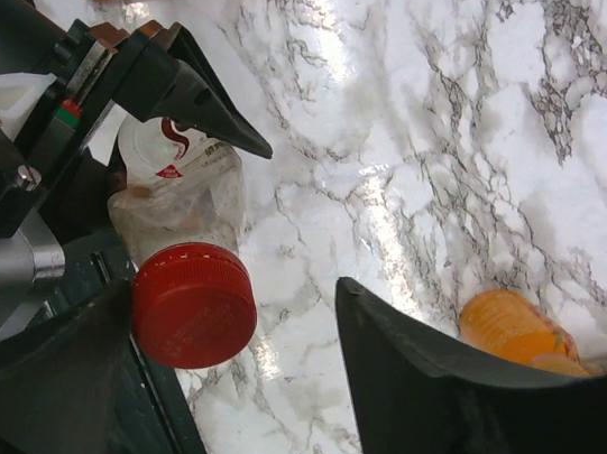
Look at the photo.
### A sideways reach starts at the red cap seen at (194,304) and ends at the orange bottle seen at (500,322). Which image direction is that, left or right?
right

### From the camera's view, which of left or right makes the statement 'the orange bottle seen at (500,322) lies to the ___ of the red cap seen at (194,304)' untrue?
left

